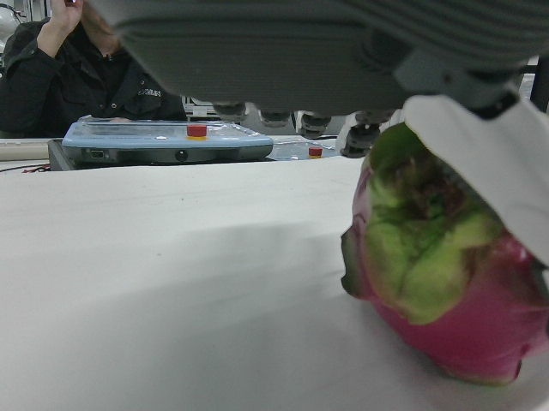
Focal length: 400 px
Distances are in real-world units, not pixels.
How far is the spot at pixel (507, 360) away from the spot at pixel (473, 341)?
21mm.
Who's farther from the camera here, the fruit at (447, 291) or the spot at pixel (170, 113)?
The spot at pixel (170, 113).
